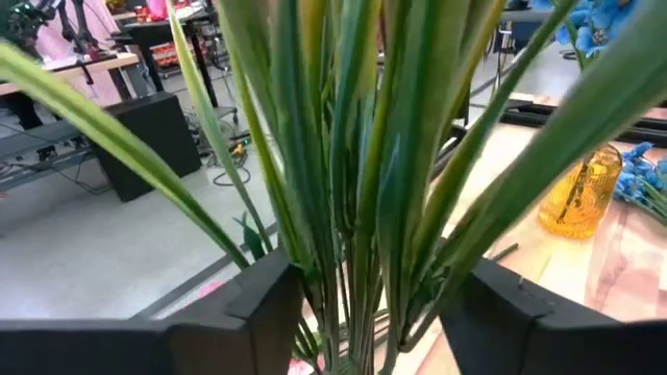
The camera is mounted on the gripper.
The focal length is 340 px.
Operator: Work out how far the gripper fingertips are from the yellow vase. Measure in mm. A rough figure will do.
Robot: about 366 mm
